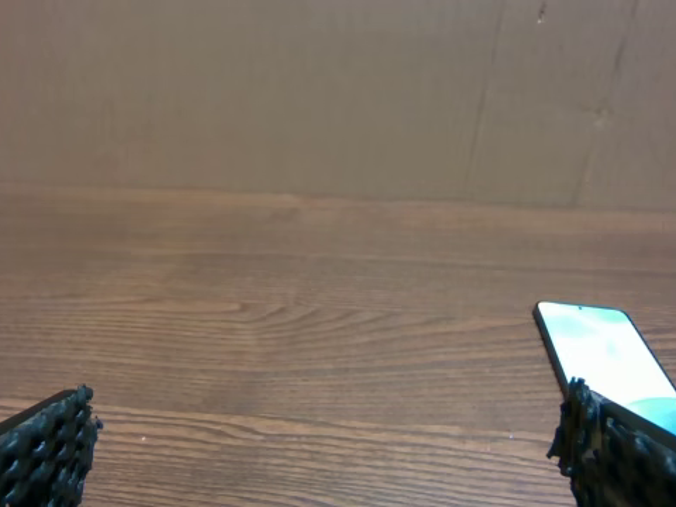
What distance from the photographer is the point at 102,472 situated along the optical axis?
25.8cm

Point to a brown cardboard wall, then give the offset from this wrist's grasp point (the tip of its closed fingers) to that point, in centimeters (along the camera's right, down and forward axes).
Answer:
(282,85), offset (-6.3, -24.2, 46.8)

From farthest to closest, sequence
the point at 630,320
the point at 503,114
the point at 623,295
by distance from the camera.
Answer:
1. the point at 503,114
2. the point at 623,295
3. the point at 630,320

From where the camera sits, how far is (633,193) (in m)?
0.623

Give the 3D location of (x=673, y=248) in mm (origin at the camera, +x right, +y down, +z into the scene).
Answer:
(377, -5, 532)

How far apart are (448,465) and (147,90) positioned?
53.9cm

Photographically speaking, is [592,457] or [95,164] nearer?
[592,457]

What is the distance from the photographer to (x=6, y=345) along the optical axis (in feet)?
1.125

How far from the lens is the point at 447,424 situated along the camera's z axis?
30.4cm

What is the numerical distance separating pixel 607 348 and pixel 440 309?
0.130m

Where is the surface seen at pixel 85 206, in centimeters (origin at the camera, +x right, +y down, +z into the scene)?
(-32.4, -6.0, 56.6)

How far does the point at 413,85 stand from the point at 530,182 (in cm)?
20.4

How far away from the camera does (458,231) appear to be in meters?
0.545

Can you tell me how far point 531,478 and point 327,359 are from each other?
153mm

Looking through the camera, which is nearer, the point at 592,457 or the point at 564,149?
the point at 592,457

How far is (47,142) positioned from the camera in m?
0.600

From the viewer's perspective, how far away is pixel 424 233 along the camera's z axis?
1.778 ft

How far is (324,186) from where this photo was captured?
62.4 cm
